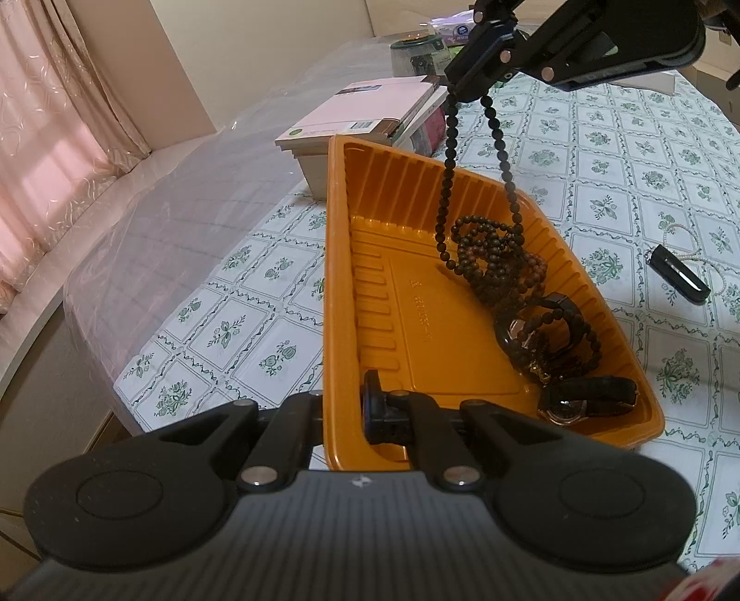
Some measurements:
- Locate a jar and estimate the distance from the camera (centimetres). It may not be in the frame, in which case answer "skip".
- (416, 53), 51.8 cm
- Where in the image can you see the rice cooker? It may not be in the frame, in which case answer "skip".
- skip
